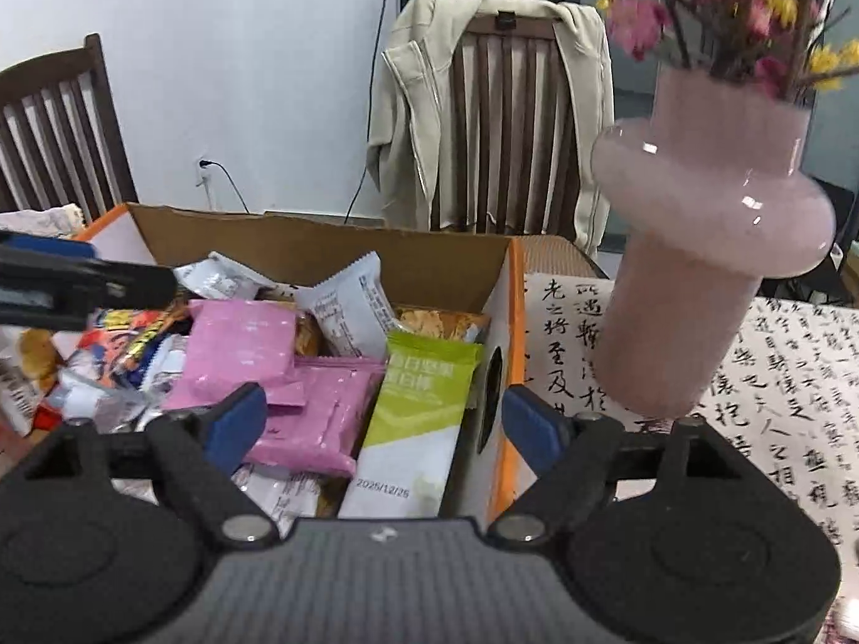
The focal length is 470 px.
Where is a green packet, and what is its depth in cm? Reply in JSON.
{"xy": [416, 431], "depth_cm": 21.0}
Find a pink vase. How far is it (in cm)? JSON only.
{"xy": [711, 262], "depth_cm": 17.2}
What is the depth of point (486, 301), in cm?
31.5
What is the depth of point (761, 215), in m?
0.15
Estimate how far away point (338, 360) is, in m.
0.26
